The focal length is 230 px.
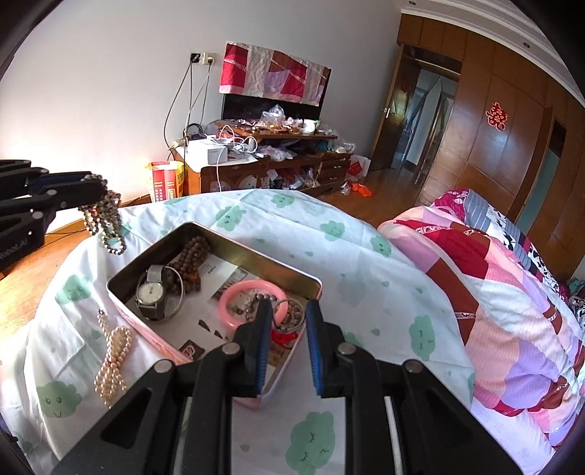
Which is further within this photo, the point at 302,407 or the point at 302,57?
the point at 302,57

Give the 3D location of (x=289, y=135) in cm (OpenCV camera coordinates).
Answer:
(2.6, -71.3, 127.9)

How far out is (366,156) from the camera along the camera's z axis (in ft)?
9.301

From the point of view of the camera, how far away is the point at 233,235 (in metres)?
0.354

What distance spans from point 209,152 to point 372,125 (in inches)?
95.79

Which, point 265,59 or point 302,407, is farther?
point 265,59

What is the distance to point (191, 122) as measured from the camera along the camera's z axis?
1.228 m

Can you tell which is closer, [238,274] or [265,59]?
[238,274]

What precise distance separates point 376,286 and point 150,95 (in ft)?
4.939

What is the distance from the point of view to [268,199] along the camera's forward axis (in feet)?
1.452

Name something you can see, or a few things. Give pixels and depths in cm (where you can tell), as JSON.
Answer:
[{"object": "tin", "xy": [216, 240], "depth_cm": 28.9}, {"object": "small ring", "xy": [286, 311]}]

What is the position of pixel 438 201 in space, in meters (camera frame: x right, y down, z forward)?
(0.937, -0.292, 1.123)

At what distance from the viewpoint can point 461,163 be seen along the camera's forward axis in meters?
1.969

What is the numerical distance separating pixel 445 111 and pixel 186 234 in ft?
15.259

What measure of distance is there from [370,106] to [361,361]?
3.008 metres

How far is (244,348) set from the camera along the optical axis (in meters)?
0.078

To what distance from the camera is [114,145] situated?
975 millimetres

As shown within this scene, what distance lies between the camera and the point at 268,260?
0.265 metres
